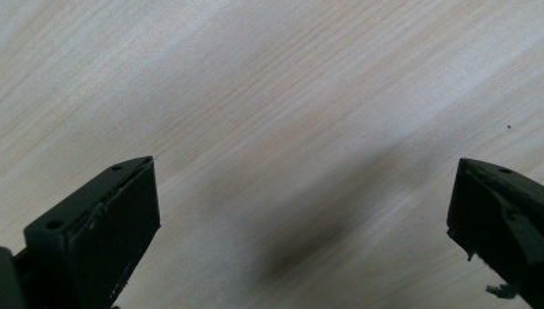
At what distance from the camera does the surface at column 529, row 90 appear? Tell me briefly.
About 10.9 centimeters from the camera.
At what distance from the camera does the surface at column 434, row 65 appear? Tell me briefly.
About 10.9 centimeters from the camera.
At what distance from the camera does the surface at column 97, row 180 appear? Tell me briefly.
About 7.4 centimeters from the camera.
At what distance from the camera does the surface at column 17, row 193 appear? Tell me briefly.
About 12.1 centimeters from the camera.
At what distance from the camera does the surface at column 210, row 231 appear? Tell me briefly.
About 12.1 centimeters from the camera.
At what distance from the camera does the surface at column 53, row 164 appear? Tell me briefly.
About 11.9 centimeters from the camera.
